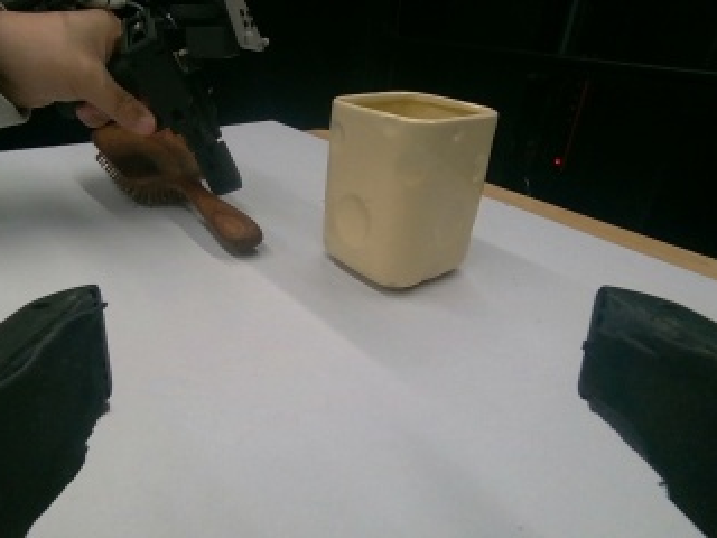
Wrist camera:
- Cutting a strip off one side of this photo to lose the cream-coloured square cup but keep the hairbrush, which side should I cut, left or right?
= right
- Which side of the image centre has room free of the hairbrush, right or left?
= right
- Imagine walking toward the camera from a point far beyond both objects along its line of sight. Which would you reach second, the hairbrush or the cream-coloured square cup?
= the cream-coloured square cup
